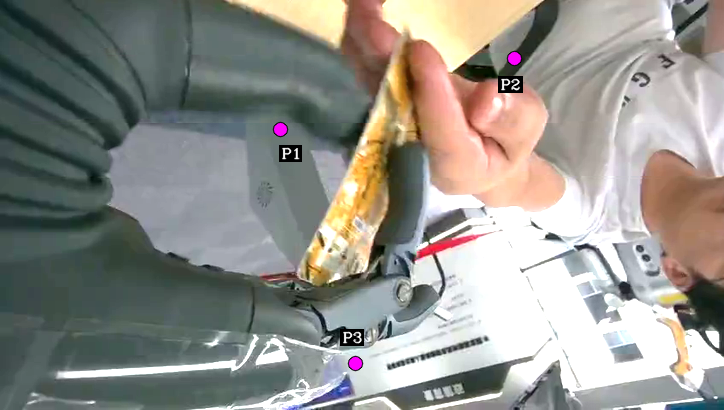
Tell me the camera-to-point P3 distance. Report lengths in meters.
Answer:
Its depth is about 6.17 m.
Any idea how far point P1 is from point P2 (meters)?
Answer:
They're about 0.89 m apart.
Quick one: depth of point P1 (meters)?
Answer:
1.40 m from the camera.
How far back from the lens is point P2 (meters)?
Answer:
Approximately 0.78 m.
